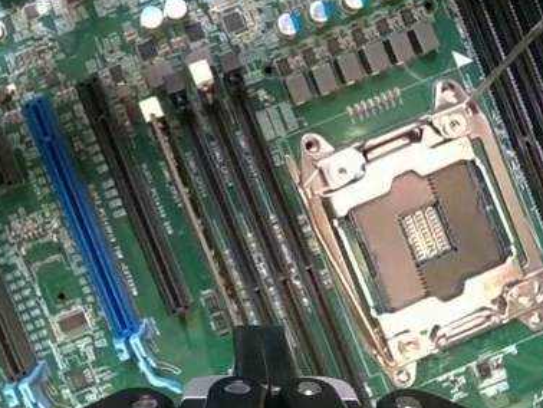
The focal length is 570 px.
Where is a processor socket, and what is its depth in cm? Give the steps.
Position in the image: (423, 227)
Edge pixels: (384, 135), (468, 338)
Span in pixels = sqrt((468 - 384)^2 + (338 - 135)^2) = 220 px
True span ≈ 8.3 cm
Distance from the camera = focal length * true span / span in pixels = 570 * 8.3 / 220 = 21.5 cm
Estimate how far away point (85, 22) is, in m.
0.21
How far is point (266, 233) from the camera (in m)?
0.21
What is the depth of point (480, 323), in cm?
21.1
